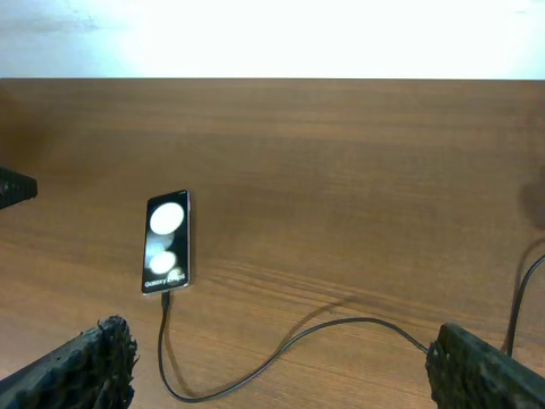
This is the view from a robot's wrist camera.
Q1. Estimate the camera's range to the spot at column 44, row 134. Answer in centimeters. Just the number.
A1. 78.5

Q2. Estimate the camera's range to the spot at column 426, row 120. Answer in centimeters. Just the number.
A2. 57.1

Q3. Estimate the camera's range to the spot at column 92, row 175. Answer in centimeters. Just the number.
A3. 68.2

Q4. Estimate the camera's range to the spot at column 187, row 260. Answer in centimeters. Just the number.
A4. 52.8

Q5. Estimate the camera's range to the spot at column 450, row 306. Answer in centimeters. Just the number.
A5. 41.8

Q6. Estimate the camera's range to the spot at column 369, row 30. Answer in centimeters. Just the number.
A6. 57.6

